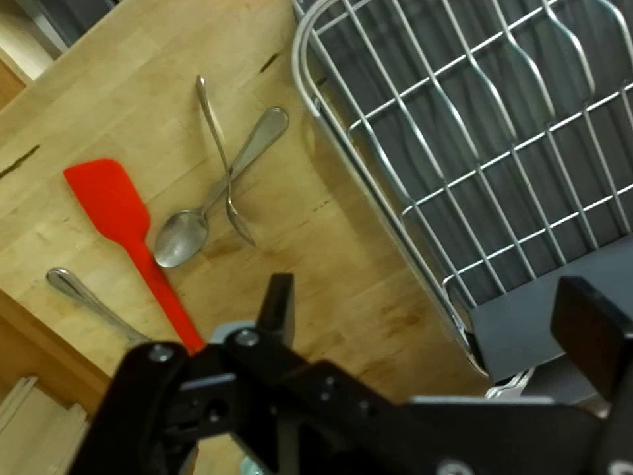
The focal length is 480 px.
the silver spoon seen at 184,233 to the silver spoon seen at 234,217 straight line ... 5.0 cm.
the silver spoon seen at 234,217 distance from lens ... 48.0 cm.
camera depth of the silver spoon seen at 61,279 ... 51.0 cm.
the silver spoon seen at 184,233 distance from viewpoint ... 46.8 cm.
